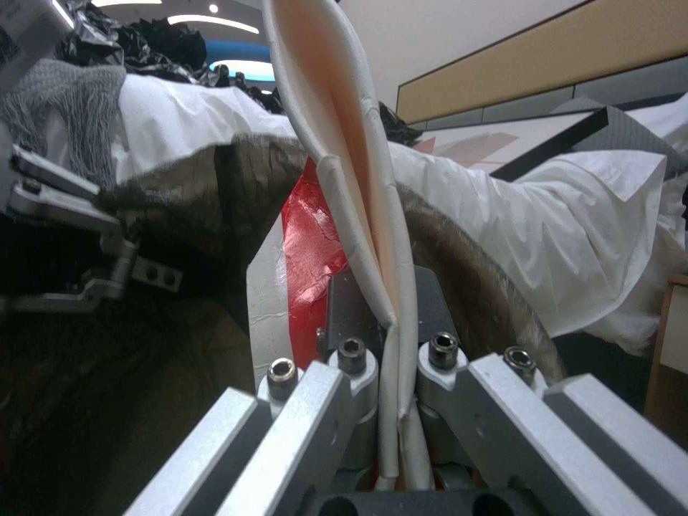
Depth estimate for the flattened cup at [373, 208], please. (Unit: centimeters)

Approximately 12.1 cm.

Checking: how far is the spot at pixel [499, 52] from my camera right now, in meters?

About 1.462 m from the camera.

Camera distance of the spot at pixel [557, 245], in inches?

I'd estimate 24.3 in.

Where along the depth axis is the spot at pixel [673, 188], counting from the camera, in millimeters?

Close to 770 mm.

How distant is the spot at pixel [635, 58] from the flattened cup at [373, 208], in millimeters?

It comes to 1340 mm.

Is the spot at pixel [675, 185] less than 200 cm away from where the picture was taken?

yes

